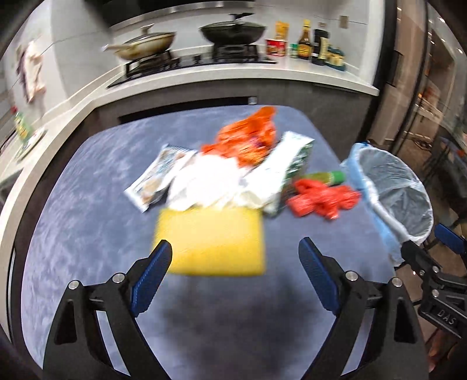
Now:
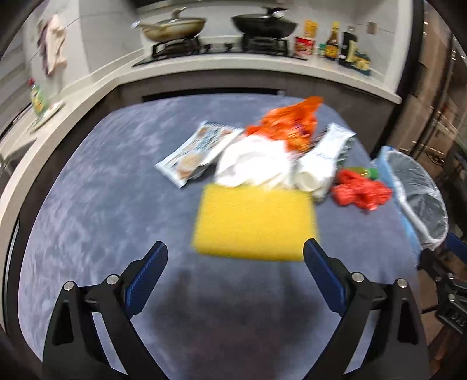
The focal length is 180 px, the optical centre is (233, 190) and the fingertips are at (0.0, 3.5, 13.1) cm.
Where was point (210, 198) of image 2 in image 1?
[163, 222]
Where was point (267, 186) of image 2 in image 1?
[217, 206]
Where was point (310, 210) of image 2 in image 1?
[259, 226]
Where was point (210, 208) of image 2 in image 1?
[164, 232]
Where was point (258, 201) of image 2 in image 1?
[206, 222]
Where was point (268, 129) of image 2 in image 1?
[220, 147]
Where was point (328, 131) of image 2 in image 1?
[281, 141]
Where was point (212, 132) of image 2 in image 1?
[170, 155]
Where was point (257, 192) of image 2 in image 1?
[207, 213]
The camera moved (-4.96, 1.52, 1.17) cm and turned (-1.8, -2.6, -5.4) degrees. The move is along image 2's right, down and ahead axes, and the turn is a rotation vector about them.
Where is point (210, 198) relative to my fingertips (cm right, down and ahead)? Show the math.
Same point in image 1: (163, 222)
Lens distortion: too large to triangulate
Depth by eye: about 18.7 cm
Right of the camera = (x - centre x) * depth / focal length = (210 - 233) * 18.7 / 180 = -2.4 cm
Down from the camera = (y - centre y) * depth / focal length = (198 - 190) * 18.7 / 180 = 0.8 cm
From the fingertips = (right, down, depth) - fingertips = (-2.4, 0.8, 18.7) - (0.0, 3.5, 13.1) = (-2.4, -2.7, 5.6) cm
Between the fingers? no
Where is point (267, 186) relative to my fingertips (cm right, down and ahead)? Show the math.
Same point in image 1: (217, 206)
Lens distortion: small
With the camera's turn undone = (217, 206) rotated by (1.8, 2.6, 5.4) degrees = (224, 199)
Parallax in x = 224 - 267 = -43 px
Pixels from centre = 224 - 233 = -9 px
Depth = (focal length * move right - pixels from centre * move ahead) / parallax = (180 * (-4.96) - (-9) * 1.17) / (-43) = (-892.8 - (-10.53)) / (-43) = -882.27 / (-43) = 20.5 cm
Right of the camera = (x - centre x) * depth / focal length = (267 - 233) * 20.5 / 180 = 3.9 cm
Down from the camera = (y - centre y) * depth / focal length = (186 - 190) * 20.5 / 180 = -0.5 cm
From the fingertips = (right, down, depth) - fingertips = (3.9, -0.5, 20.5) - (0.0, 3.5, 13.1) = (3.9, -4.0, 7.4) cm
Between the fingers? no
